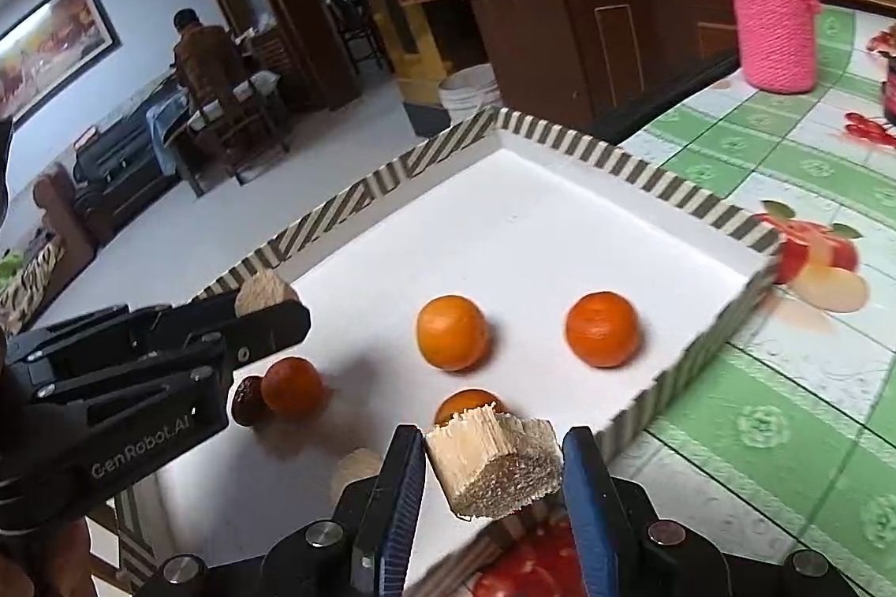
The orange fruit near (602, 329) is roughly 0.032 m across.
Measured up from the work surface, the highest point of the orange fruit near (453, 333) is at 0.031 m.
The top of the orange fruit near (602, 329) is 0.026 m above the work surface.
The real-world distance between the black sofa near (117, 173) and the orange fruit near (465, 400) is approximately 4.729 m.
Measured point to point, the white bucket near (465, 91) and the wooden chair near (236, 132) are 1.896 m apart.
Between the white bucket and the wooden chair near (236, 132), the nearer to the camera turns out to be the white bucket.
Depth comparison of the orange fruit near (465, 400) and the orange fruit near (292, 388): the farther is the orange fruit near (292, 388).
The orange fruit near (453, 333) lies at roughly 0.212 m from the camera.
